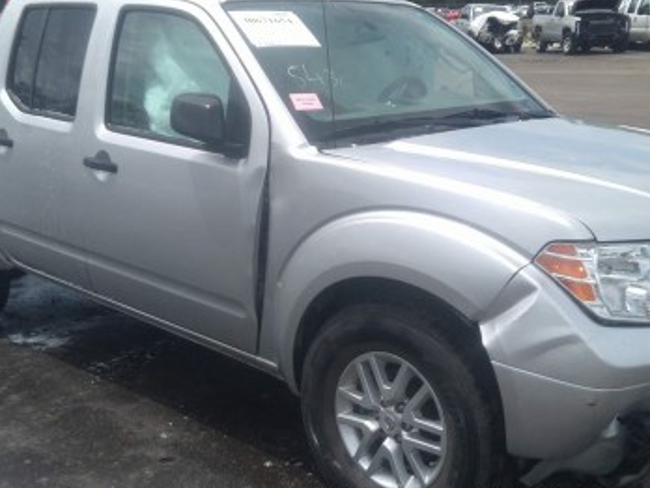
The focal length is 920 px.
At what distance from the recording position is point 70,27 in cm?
447

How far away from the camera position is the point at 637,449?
106 inches

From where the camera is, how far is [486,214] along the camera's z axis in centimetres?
284

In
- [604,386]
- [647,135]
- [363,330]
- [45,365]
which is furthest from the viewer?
[45,365]

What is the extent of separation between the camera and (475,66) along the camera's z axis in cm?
440

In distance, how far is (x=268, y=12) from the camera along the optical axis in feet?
12.7

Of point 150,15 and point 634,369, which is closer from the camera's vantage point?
point 634,369

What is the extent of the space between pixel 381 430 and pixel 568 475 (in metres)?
0.66

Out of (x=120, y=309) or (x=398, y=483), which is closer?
(x=398, y=483)

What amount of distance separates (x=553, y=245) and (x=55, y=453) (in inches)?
93.6

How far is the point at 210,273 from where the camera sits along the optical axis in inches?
146

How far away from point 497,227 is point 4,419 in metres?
2.66

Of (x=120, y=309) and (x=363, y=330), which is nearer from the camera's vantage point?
(x=363, y=330)

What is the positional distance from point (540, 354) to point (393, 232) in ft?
2.11

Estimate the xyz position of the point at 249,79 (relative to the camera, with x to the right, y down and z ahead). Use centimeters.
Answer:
(-29, -63, 353)

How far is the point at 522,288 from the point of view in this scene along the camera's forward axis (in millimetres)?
2701

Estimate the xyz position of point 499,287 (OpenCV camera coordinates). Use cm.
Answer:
(52, 13, 273)

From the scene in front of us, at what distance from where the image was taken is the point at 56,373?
487cm

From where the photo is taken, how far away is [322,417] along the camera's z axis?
131 inches

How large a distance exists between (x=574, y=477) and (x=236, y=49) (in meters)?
2.02

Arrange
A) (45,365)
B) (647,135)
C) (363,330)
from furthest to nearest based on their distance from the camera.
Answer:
(45,365)
(647,135)
(363,330)

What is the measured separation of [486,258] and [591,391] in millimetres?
493

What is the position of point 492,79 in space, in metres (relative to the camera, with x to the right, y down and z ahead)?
(0.79, -0.78, 4.38)
